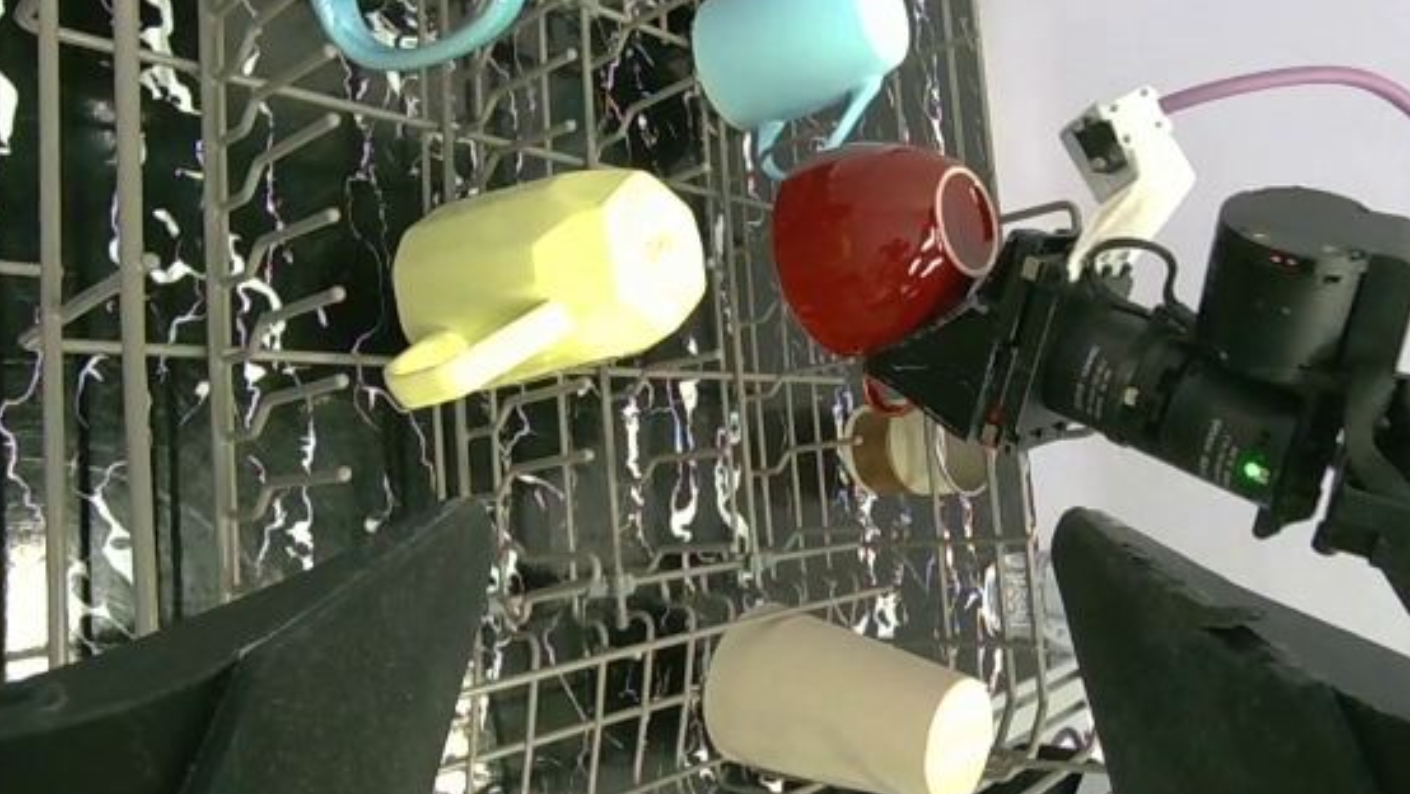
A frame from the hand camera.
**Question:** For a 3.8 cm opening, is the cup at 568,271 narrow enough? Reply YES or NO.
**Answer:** NO

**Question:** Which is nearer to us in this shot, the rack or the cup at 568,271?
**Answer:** the cup

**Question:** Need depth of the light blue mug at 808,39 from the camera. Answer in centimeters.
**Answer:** 53.7 cm

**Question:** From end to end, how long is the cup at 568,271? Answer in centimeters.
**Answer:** 12.7 cm

